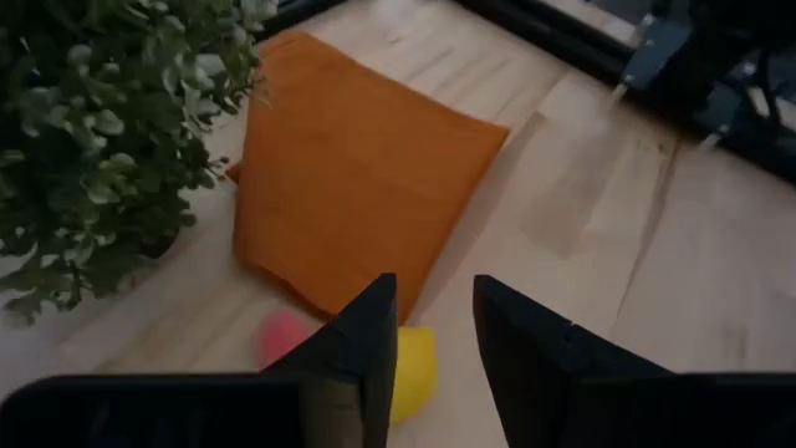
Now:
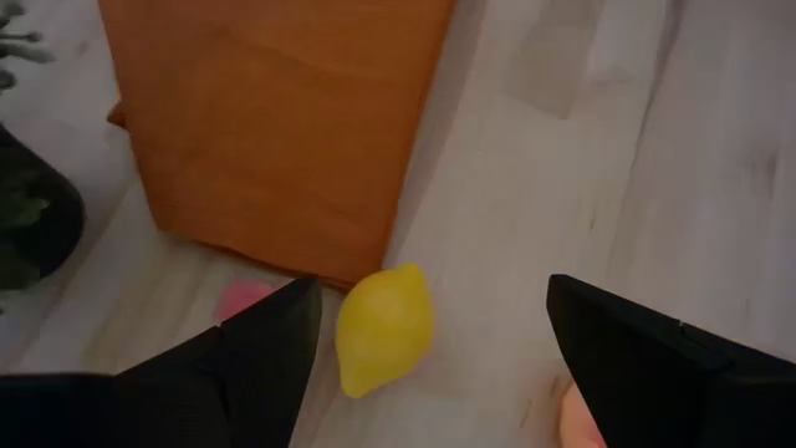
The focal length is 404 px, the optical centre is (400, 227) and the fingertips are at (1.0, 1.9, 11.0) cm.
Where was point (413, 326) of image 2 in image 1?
[421, 377]
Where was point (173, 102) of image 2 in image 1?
[275, 173]
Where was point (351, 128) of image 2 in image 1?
[398, 222]
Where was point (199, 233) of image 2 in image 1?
[265, 264]
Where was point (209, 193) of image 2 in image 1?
[280, 238]
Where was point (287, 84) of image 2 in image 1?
[359, 181]
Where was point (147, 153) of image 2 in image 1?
[246, 200]
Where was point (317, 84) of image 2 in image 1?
[380, 187]
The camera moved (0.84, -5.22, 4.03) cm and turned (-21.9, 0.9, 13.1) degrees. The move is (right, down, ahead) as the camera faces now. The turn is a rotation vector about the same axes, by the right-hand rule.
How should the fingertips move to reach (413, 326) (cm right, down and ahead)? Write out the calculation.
Same point in image 1: (421, 377)
Lens distortion: small
Corrected for the turn = (421, 377) rotated by (21.9, -0.9, -13.1) degrees = (428, 210)
Disparity in y = 210 - 326 = -116 px
Pixels from centre = 210 - 227 = -17 px
Depth = (focal length * move down - pixels from centre * move ahead) / disparity = (404 * (-5.22) - (-17) * 4.03) / (-116) = (-2108.88 - (-68.51)) / (-116) = -2040.37 / (-116) = 17.6 cm
Right of the camera = (x - centre x) * depth / focal length = (413 - 400) * 17.6 / 404 = 0.6 cm
Down from the camera = (y - centre y) * depth / focal length = (326 - 227) * 17.6 / 404 = 4.3 cm
Offset = (right, down, depth) - fingertips = (0.6, 4.3, 17.6) - (1.0, 1.9, 11.0) = (-0.4, 2.4, 6.6) cm
Is that point where the fingertips would close? no
